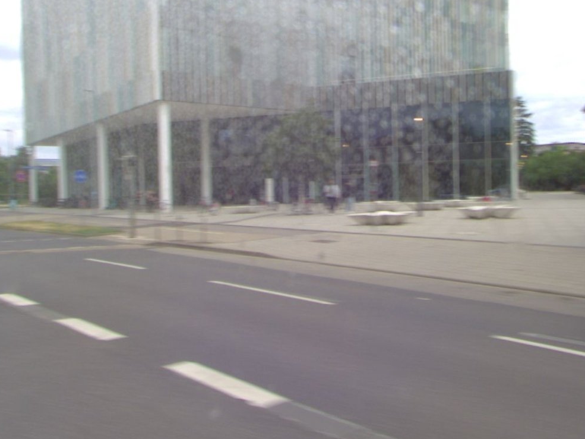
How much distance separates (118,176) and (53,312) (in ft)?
192

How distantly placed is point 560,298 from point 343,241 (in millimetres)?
9081

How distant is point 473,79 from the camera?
1845 inches

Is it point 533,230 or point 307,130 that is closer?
point 533,230

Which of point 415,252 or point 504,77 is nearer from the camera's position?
point 415,252

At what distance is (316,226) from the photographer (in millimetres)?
24159

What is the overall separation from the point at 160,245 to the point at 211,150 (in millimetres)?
36166

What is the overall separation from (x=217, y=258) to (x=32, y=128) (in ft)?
228

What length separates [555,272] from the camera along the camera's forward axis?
10.9 metres

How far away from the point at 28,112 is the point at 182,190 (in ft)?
112

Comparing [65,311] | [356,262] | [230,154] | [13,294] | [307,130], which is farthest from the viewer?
[230,154]

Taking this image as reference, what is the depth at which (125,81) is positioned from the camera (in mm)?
48547

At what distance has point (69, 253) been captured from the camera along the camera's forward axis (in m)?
17.3

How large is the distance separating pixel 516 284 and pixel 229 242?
10.6 metres

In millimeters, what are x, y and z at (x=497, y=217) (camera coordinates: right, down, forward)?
(8055, -95, 22717)

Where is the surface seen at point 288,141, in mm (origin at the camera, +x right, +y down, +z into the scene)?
(-185, -4022, 31236)

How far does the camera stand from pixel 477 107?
46.8m

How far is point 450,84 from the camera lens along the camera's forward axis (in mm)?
47486

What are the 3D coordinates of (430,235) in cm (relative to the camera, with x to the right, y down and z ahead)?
(429, 48, 1801)

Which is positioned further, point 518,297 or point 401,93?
point 401,93

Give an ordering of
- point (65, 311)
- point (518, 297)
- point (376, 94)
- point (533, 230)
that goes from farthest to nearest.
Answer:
point (376, 94)
point (533, 230)
point (518, 297)
point (65, 311)

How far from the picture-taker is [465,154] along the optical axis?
4742cm

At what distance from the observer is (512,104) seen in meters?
46.5
